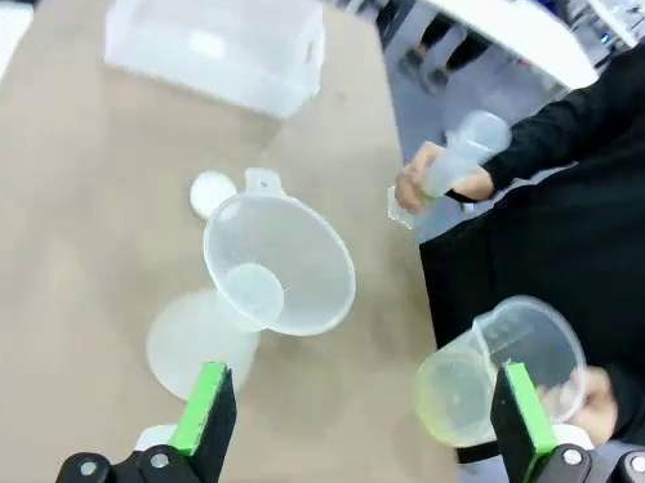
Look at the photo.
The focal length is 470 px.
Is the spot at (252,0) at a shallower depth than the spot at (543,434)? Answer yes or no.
No
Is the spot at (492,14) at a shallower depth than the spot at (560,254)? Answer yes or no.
No
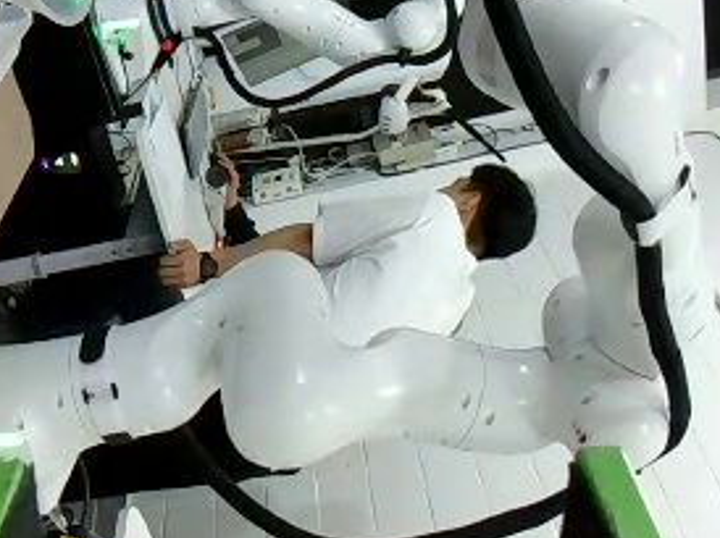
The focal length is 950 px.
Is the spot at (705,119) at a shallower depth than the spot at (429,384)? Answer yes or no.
No
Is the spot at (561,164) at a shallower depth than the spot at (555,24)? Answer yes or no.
No
